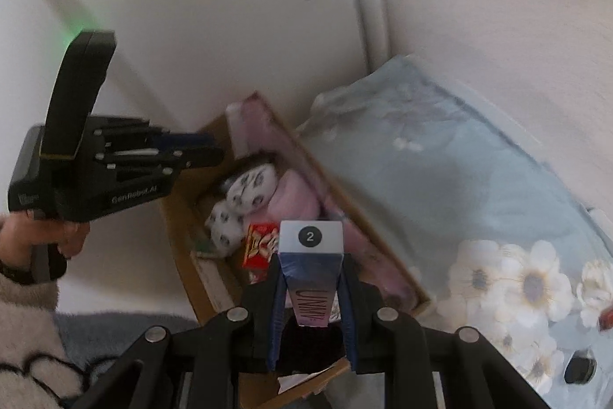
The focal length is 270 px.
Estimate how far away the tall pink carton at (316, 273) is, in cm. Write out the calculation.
Actual span ≈ 2.3 cm
Edge pixels: (282, 273), (340, 273)
Apparent span = 340 - 282 = 58 px
Depth = focal length * actual span / apparent span = 270 * 2.3 / 58 = 10.7 cm
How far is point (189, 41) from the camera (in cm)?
26.0
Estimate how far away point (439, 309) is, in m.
0.24
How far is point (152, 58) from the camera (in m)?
0.25
